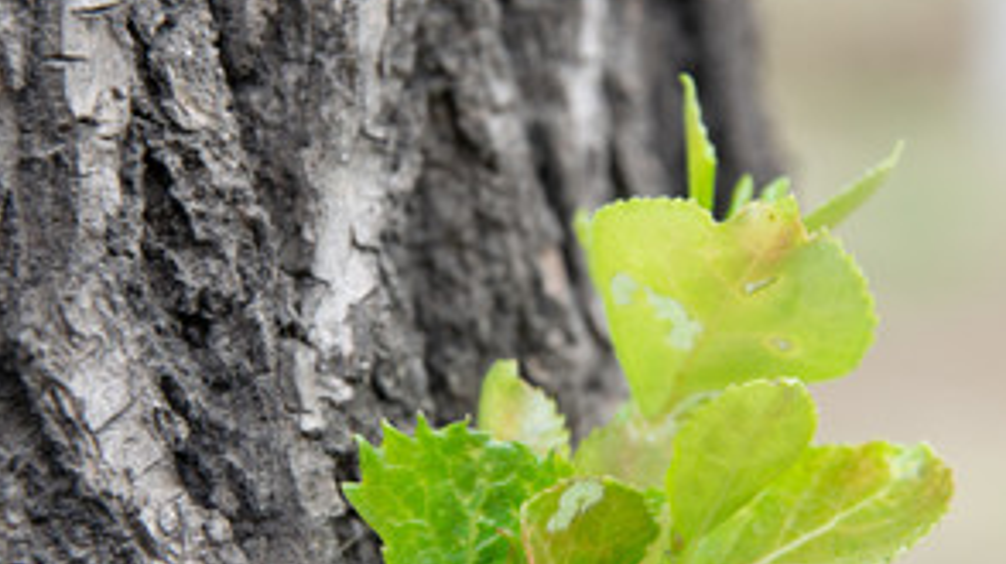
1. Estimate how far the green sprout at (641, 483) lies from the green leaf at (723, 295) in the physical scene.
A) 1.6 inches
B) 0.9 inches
B
